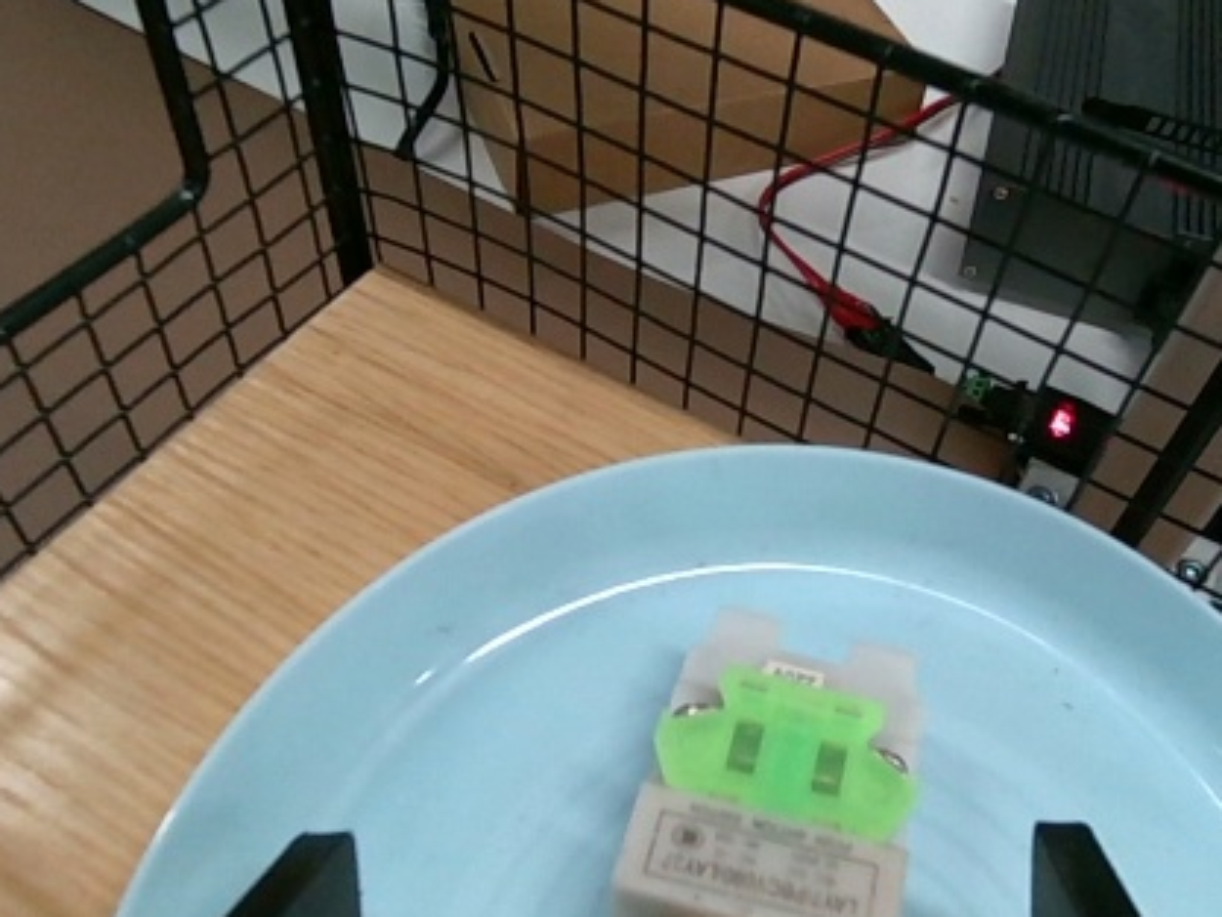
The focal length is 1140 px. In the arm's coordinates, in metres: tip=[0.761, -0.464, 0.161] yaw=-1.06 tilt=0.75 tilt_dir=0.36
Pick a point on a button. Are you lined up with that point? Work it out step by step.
Button: at (775, 818)
Going straight down, the gripper lands at: (702, 852)
Offset right in the picture ≈ 0.008 m
Offset up in the picture ≈ -0.001 m
Picture right, in the arm's axes = (cos(yaw), sin(yaw)) = (cos(-1.06), sin(-1.06)) = (0.489, -0.872)
Picture up, in the arm's axes = (-sin(yaw), cos(yaw)) = (0.872, 0.489)
Move = offset right × picture right + offset up × picture up = 0.008 × (0.489, -0.872) + (-0.001) × (0.872, 0.489) = (0.003, -0.007) m
New position = tip + move = (0.761, -0.464) + (0.003, -0.007) = (0.764, -0.471) m
Distance to move = √(0.003² + (-0.007)²) = 0.008 m
Lined up (within 0.02 m)? 0.008 < 0.02, so yes
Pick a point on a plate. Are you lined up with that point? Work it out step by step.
Plate: at (411, 719)
Going straight down, the gripper lands at: (702, 852)
Offset right in the picture ≈ -0.046 m
Offset up in the picture ≈ 0.021 m
Picture right, in the arm's axes = (cos(yaw), sin(yaw)) = (cos(-1.06), sin(-1.06)) = (0.489, -0.872)
Picture up, in the arm's axes = (-sin(yaw), cos(yaw)) = (0.872, 0.489)
Move = offset right × picture right + offset up × picture up = -0.046 × (0.489, -0.872) + 0.021 × (0.872, 0.489) = (-0.004, 0.050) m
New position = tip + move = (0.761, -0.464) + (-0.004, 0.050) = (0.757, -0.414) m
Distance to move = √((-0.004)² + 0.050²) = 0.050 m
Lined up (within 0.02 m)? 0.050 ≥ 0.02, so no
